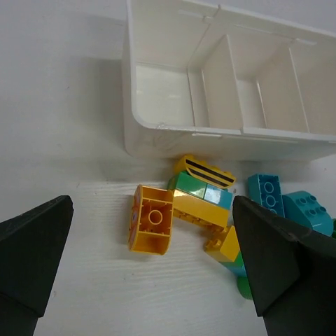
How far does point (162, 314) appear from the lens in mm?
260

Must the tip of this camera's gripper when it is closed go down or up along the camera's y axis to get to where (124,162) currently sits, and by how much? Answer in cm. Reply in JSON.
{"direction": "up", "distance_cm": 2.5}

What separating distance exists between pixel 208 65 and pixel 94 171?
0.195 metres

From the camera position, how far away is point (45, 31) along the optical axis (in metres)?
0.309

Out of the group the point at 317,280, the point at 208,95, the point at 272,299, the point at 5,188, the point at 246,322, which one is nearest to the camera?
the point at 317,280

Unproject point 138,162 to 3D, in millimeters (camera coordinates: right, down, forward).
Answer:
(-32, -6, 299)

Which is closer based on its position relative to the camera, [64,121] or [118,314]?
[118,314]

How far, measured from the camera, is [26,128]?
271 mm

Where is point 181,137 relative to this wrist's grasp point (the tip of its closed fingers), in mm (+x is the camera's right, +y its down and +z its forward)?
(18, -45, 92)

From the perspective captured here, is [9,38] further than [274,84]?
No

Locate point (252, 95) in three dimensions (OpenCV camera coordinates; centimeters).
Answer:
(11.8, -10.0, 38.2)

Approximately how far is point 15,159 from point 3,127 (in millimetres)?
34

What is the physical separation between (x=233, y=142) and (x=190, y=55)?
13.7 centimetres

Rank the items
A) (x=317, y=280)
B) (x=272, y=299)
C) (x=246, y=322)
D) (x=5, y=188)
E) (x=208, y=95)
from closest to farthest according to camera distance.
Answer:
(x=317, y=280) → (x=272, y=299) → (x=5, y=188) → (x=246, y=322) → (x=208, y=95)

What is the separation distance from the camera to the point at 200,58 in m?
0.343

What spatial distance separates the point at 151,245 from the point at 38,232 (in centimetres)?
15.2

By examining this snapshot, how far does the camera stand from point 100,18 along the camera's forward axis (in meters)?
0.340

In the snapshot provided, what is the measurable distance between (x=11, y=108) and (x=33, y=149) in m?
0.049

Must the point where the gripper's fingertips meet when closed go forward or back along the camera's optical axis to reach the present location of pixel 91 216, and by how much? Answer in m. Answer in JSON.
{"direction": "forward", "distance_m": 0.117}

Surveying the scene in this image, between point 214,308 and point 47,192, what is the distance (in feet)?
0.671

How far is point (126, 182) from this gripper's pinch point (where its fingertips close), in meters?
0.144

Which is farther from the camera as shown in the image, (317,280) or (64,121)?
(64,121)

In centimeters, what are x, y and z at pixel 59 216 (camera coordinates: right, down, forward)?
(-5.3, 2.3, 13.2)

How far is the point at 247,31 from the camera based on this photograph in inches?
12.17

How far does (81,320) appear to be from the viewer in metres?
0.237

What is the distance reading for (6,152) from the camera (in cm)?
25.7

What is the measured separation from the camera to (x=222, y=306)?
283 millimetres
